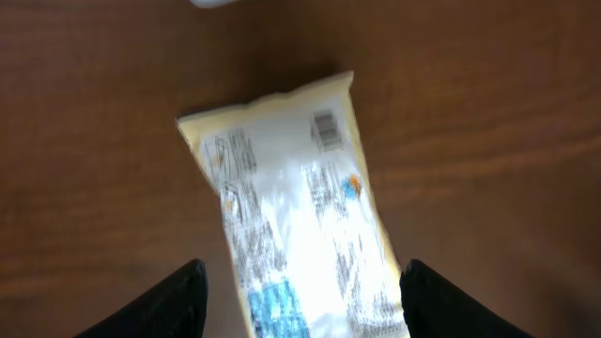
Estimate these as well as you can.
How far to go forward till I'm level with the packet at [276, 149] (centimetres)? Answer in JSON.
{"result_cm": 12.2}

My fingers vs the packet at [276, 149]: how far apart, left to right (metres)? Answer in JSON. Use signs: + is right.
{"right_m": -0.017}

